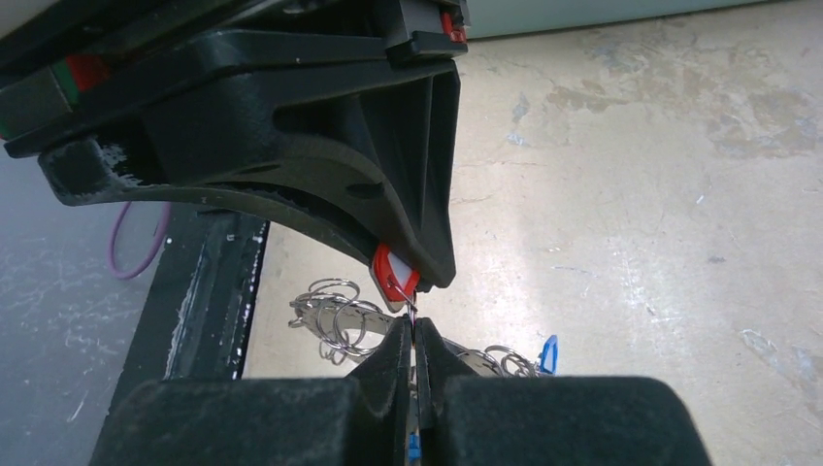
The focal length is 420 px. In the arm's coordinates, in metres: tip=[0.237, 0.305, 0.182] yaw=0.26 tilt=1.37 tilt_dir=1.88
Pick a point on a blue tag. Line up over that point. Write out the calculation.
Blue tag: at (549, 349)
Where the gripper would land: (413, 313)
Error right in the picture ≈ 0.059 m
Error up in the picture ≈ 0.033 m (measured parallel to the ground, though from here the point appears below the landing spot)
Picture right, in the arm's axes = (cos(yaw), sin(yaw)) = (cos(0.26), sin(0.26)) = (0.966, 0.257)
Picture up, in the arm's axes = (-sin(yaw), cos(yaw)) = (-0.257, 0.966)
Move = error right · picture right + error up · picture up = 0.059 · (0.966, 0.257) + 0.033 · (-0.257, 0.966) = (0.049, 0.047) m
New position = tip + move = (0.237, 0.305) + (0.049, 0.047) = (0.286, 0.352) m
Distance to move = √(0.049² + 0.047²) = 0.068 m
Already lined up (within 0.02 m)? 0.068 ≥ 0.02, so no
